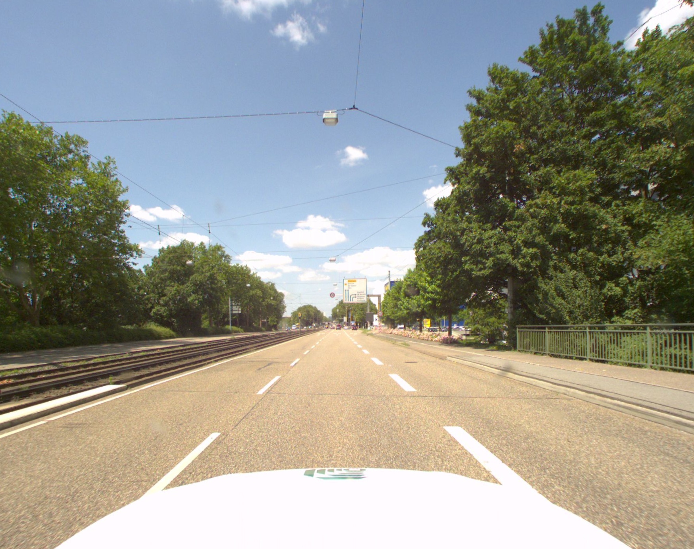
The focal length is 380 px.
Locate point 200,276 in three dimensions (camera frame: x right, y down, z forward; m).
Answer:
(-21.33, 0.41, 54.86)

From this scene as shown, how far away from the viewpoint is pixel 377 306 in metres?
56.0

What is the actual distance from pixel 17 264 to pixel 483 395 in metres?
37.7

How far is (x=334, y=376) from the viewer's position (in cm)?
1038

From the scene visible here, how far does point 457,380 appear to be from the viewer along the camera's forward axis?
9437 millimetres

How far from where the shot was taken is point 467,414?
5.90 metres

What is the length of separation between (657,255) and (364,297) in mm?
44075

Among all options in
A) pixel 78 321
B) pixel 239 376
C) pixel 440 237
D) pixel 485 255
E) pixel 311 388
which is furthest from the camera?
pixel 78 321

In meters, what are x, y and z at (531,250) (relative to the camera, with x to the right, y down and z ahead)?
(7.60, -0.90, 16.44)

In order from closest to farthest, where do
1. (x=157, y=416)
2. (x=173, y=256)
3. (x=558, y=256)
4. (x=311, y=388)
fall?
(x=157, y=416) < (x=311, y=388) < (x=558, y=256) < (x=173, y=256)

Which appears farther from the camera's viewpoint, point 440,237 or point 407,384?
point 440,237

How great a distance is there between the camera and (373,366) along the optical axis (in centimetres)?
1272

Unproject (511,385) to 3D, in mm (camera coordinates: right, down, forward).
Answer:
(3730, 2511, 8621)

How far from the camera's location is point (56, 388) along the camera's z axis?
9.36 metres

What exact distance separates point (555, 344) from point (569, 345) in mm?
618

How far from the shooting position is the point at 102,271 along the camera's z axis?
31.1 meters

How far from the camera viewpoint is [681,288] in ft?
43.2

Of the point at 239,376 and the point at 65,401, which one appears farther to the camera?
the point at 239,376

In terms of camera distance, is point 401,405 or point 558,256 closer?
point 401,405

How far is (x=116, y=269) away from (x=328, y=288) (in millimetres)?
29384

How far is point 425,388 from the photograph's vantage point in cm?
834

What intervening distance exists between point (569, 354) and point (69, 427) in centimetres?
1543

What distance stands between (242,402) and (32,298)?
1560 inches
